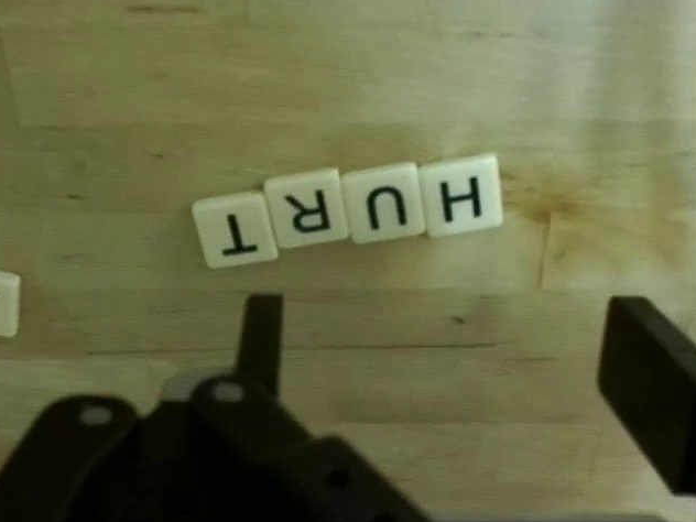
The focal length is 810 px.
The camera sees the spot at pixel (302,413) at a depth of 0.237 meters.
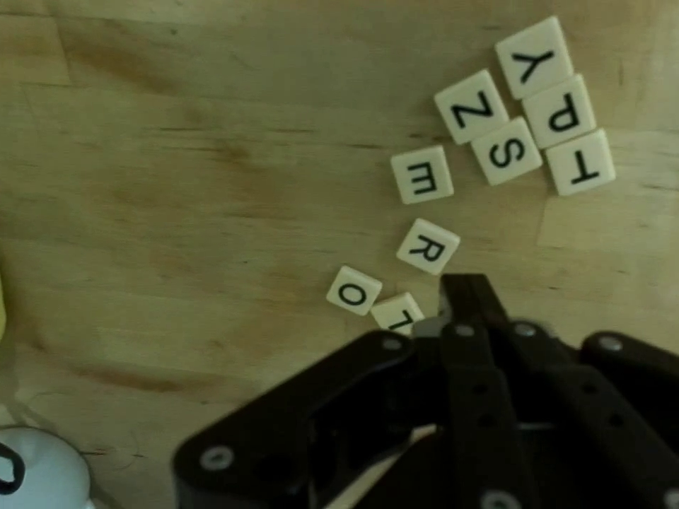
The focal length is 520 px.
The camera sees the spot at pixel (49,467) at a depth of 0.303 meters.
